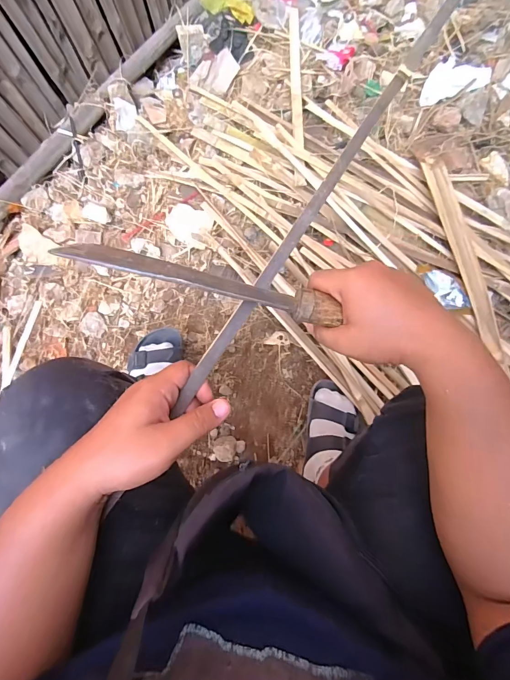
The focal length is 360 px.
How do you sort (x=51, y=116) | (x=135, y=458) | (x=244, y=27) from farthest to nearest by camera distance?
(x=244, y=27), (x=51, y=116), (x=135, y=458)

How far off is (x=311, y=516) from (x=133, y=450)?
0.17m

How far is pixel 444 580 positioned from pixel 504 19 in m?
1.34

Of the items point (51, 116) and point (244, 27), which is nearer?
point (51, 116)

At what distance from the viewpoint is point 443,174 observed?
76.8 centimetres

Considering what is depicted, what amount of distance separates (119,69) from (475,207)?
0.91 metres

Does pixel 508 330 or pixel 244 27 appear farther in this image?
pixel 244 27

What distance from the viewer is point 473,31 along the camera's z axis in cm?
92.2

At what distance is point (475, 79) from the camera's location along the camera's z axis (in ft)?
2.95

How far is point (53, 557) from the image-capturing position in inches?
10.76

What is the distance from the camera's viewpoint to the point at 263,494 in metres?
0.33

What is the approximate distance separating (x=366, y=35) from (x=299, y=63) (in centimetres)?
21.8

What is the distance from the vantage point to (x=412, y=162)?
827 millimetres

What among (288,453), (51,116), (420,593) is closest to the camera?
(420,593)

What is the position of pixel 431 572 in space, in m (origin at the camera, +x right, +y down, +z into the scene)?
(0.157, 0.205, 0.322)

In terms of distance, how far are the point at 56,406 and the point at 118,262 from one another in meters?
0.14

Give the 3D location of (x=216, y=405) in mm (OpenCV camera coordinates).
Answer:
(-33, 55, 307)

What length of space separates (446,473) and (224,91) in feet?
3.40

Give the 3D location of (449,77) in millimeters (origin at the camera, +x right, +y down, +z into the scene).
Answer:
(493, -665, 897)

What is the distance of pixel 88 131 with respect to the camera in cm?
85.8

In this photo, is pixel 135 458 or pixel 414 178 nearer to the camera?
pixel 135 458

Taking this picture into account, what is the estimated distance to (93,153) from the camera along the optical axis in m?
0.86

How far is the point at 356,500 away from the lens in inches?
15.03
